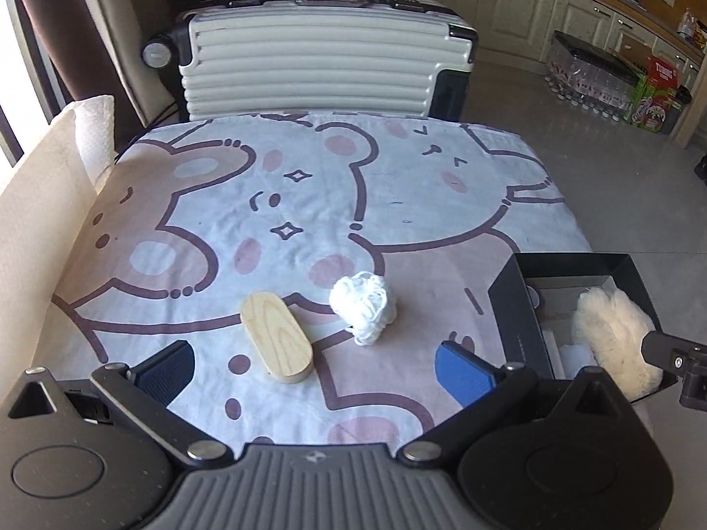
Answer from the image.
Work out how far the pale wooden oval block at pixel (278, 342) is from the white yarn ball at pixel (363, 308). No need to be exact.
8 centimetres

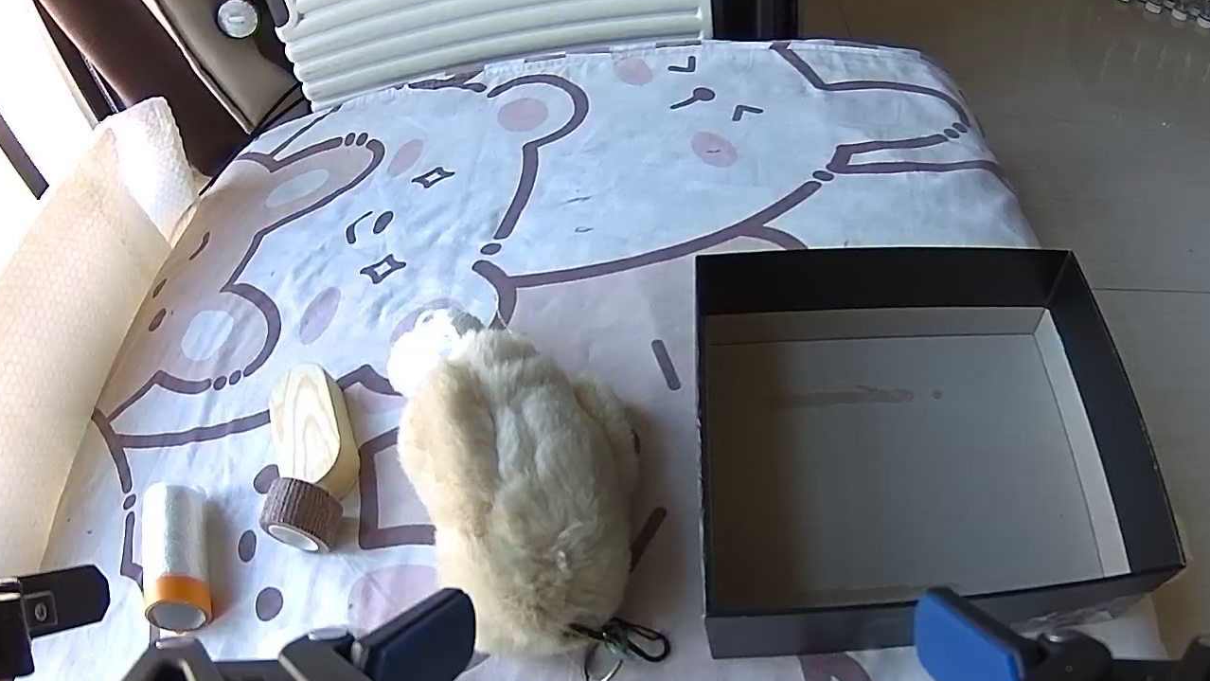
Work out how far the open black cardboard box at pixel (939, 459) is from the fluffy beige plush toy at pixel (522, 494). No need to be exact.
20 centimetres

